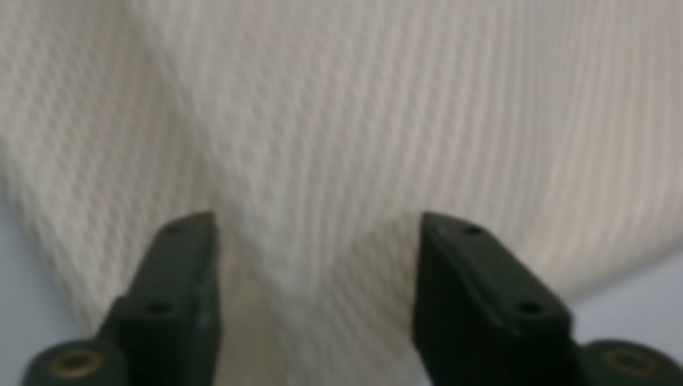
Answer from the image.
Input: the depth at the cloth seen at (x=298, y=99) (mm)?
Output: 129 mm
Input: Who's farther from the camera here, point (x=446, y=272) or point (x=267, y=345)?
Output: point (x=267, y=345)
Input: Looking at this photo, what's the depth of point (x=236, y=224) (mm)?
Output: 109 mm
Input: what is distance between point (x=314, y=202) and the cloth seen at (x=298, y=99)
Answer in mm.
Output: 27 mm
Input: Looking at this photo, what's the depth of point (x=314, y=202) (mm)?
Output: 114 mm
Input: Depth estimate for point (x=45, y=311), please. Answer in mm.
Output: 115 mm
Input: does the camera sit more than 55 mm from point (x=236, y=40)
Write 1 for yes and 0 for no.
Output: 1
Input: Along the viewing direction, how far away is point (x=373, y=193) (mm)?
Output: 124 mm
